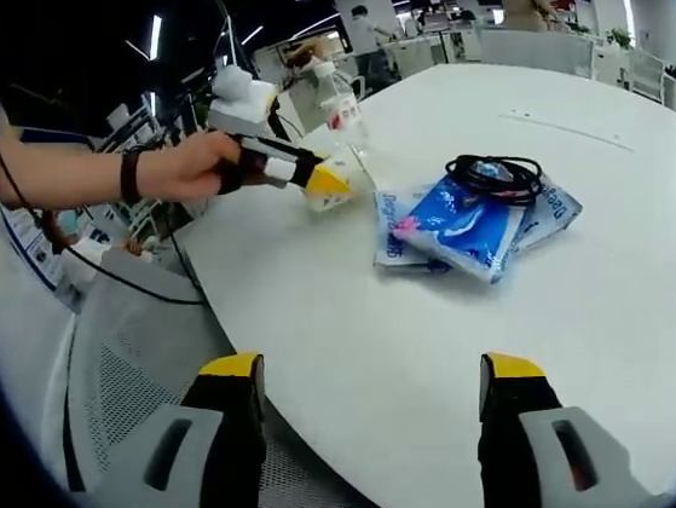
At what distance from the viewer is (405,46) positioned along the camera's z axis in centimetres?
263.2

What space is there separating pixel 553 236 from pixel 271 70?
5377 millimetres

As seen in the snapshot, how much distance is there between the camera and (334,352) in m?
0.206

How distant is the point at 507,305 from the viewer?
0.553 feet

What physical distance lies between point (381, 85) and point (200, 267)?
359.7cm

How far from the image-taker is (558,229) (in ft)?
0.558

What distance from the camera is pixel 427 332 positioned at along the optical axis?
0.609 ft

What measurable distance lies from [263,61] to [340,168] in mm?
5275

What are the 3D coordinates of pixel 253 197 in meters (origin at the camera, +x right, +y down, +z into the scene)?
(-0.170, -0.110, 0.481)

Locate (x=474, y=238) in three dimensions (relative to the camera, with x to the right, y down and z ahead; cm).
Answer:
(11.6, -1.2, 19.6)

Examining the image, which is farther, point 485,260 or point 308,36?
point 308,36

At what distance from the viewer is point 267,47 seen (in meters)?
3.640

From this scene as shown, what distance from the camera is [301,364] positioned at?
210 millimetres

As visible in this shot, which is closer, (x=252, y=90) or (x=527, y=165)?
(x=252, y=90)

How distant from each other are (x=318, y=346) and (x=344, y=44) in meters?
5.182

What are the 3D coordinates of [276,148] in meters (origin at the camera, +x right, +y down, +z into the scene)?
(-0.081, -0.133, 0.301)

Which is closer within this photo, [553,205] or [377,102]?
[553,205]

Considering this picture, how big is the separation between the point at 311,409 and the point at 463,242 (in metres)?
0.187

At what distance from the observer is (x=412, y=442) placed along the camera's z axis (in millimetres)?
135

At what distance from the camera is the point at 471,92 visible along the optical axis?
19.29 inches

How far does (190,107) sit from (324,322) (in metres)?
1.415

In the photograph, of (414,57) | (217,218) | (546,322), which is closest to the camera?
(546,322)

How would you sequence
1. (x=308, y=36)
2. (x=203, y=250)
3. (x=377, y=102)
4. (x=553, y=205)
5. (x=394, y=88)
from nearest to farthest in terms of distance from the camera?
(x=553, y=205) → (x=203, y=250) → (x=377, y=102) → (x=394, y=88) → (x=308, y=36)
